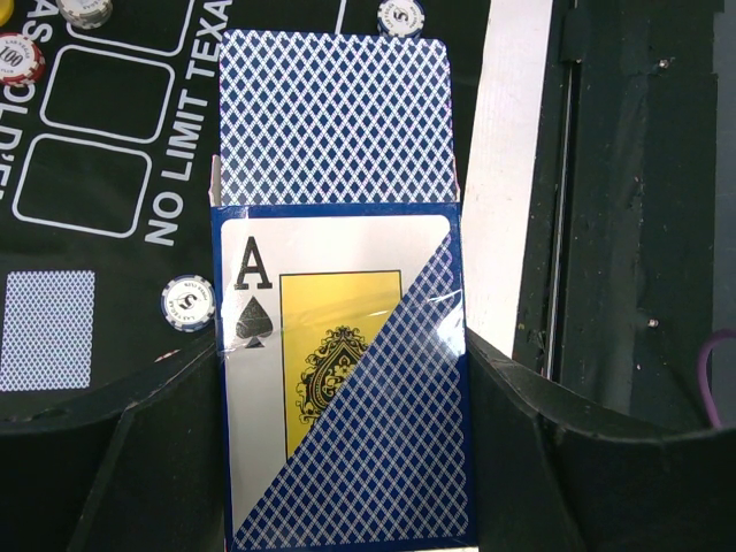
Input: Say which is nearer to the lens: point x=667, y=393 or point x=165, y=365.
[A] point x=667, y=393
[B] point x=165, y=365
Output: [B] point x=165, y=365
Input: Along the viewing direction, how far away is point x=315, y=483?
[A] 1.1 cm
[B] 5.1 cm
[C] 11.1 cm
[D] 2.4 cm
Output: [C] 11.1 cm
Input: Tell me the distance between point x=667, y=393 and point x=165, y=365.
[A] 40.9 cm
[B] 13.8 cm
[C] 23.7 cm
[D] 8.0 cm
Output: [A] 40.9 cm
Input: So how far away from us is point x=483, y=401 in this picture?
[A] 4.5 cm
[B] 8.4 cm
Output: [B] 8.4 cm
